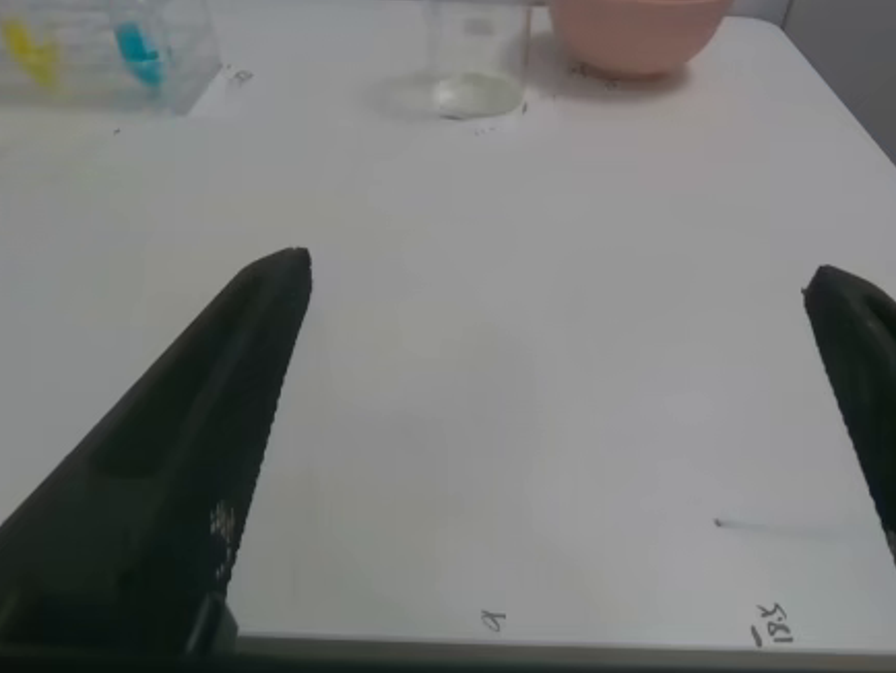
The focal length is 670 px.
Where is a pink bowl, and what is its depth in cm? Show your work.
Position in the image: (626, 31)
Edges: (550, 11), (727, 11)
Span in the image = 727 - 550 = 177 px
True span: about 12.7 cm
Depth = focal length * true span / span in the image = 670 * 12.7 / 177 = 48.1 cm
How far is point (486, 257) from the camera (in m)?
0.36
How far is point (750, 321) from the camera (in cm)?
32.8
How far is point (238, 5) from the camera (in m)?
0.61
